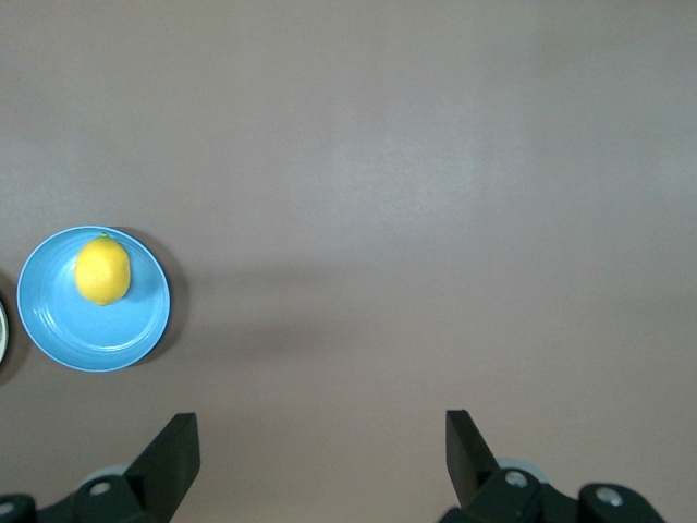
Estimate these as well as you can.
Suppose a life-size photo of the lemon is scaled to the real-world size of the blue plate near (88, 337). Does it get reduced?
No
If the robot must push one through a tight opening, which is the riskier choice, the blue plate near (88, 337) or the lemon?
The blue plate
